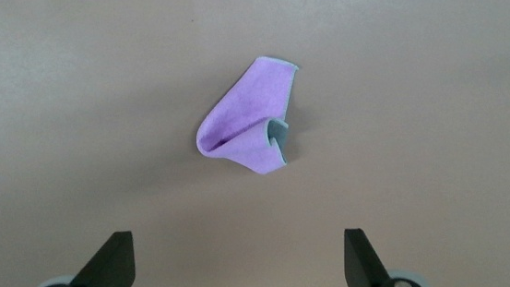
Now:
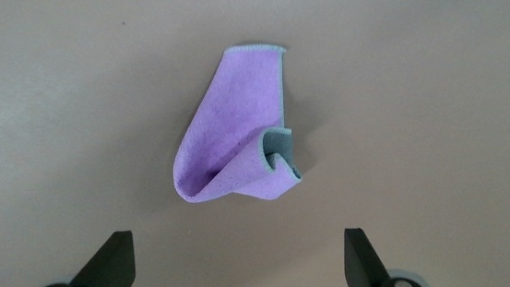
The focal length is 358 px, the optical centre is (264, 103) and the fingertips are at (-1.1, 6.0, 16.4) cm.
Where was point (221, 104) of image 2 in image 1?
[245, 94]
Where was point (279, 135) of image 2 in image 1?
[279, 126]
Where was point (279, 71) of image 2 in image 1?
[290, 82]
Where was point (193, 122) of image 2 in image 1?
[221, 100]
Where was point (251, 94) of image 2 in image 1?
[267, 92]
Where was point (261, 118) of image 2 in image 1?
[269, 111]
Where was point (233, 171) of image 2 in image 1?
[242, 139]
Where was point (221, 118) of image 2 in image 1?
[242, 103]
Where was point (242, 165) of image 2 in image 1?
[250, 136]
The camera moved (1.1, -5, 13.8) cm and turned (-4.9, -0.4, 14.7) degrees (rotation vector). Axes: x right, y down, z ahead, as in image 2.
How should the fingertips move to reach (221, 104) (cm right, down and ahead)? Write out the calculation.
Match in image 1: (245, 94)
Lens distortion: small
Without the rotation = (245, 94) rotated by (4.9, 0.4, -14.7) degrees = (242, 68)
Parallax in y = 68 − 104 = -36 px
Pixels from centre = 68 − 103 = -35 px
Depth = (focal length × move down − pixels from centre × move ahead) ÷ parallax = (358 × (-5) − (-35) × 13.8) ÷ (-36) = (-1790 − (-483)) ÷ (-36) = -1307 ÷ (-36) = 36.3 cm
Right of the camera = (x − centre x) × depth ÷ focal length = (221 − 264) × 36.3 ÷ 358 = -4.4 cm
Down from the camera = (y − centre y) × depth ÷ focal length = (104 − 103) × 36.3 ÷ 358 = 0.1 cm
Offset = (right, down, depth) − fingertips = (-4.4, 0.1, 36.3) − (-1.1, 6.0, 16.4) = (-3.3, -5.9, 19.9) cm
Between the fingers? no
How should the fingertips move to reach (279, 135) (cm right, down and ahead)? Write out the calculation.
Match in image 1: (279, 126)
Lens distortion: small
Without the rotation = (279, 126) rotated by (4.9, 0.4, -14.7) degrees = (283, 91)
Parallax in y = 91 − 135 = -44 px
Pixels from centre = 91 − 103 = -12 px
Depth = (focal length × move down − pixels from centre × move ahead) ÷ parallax = (358 × (-5) − (-12) × 13.8) ÷ (-44) = (-1790 − (-165.6)) ÷ (-44) = -1624.4 ÷ (-44) = 36.9 cm
Right of the camera = (x − centre x) × depth ÷ focal length = (279 − 264) × 36.9 ÷ 358 = 1.5 cm
Down from the camera = (y − centre y) × depth ÷ focal length = (135 − 103) × 36.9 ÷ 358 = 3.3 cm
Offset = (right, down, depth) − fingertips = (1.5, 3.3, 36.9) − (-1.1, 6.0, 16.4) = (2.6, -2.7, 20.5) cm
Between the fingers? no
